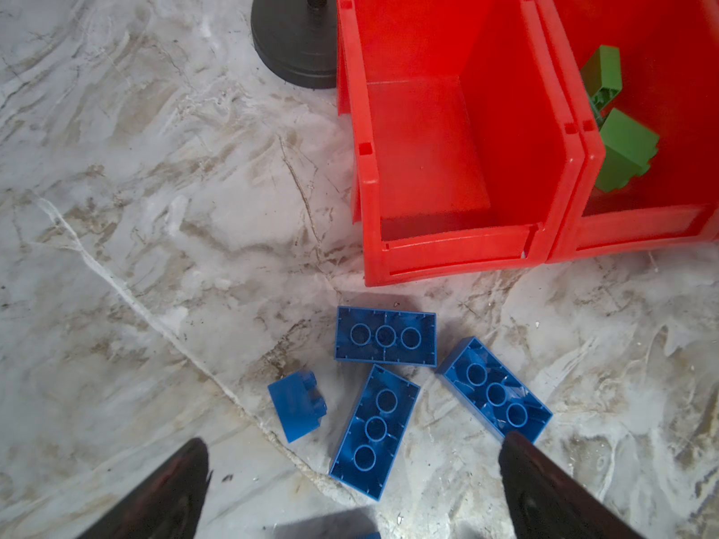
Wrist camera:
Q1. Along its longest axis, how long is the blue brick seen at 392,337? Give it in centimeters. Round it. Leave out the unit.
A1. 6

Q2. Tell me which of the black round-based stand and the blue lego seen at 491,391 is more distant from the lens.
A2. black round-based stand

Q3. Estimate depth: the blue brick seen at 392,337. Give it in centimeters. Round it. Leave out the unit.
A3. 19

